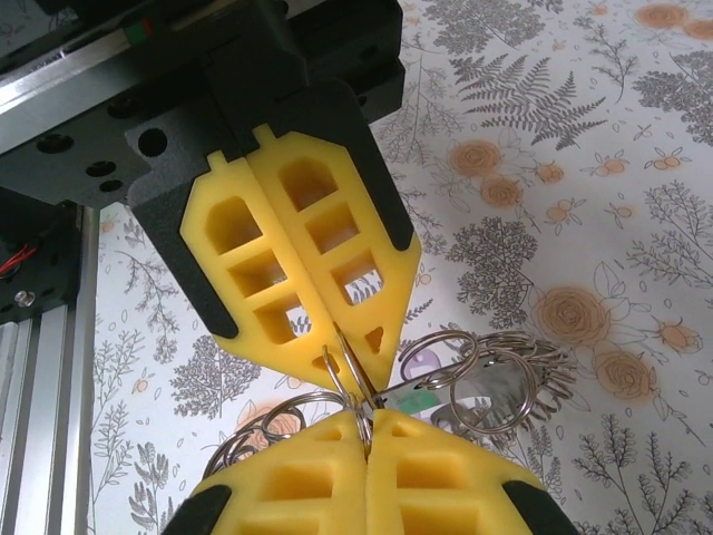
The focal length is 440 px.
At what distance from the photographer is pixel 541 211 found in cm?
30.4

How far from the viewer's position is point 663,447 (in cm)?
21.3

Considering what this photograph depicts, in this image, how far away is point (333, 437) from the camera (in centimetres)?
8.0

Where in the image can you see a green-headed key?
(418,397)

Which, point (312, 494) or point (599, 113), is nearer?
point (312, 494)

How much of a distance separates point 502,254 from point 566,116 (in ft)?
0.478

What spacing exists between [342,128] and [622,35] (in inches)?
16.72

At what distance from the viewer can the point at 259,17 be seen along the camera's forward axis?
0.088 metres

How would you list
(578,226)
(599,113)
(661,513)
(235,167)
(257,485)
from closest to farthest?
(257,485), (235,167), (661,513), (578,226), (599,113)

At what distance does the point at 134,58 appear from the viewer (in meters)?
0.085

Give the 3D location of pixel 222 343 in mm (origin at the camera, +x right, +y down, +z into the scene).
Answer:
(-31, 18, 99)

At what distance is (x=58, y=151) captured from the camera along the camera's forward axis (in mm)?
93

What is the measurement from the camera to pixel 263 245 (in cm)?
9.4

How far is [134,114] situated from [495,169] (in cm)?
28.7

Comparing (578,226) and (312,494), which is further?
(578,226)

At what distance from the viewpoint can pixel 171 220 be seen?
3.63 inches

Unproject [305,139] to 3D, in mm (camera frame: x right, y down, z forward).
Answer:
(-11, -27, 92)
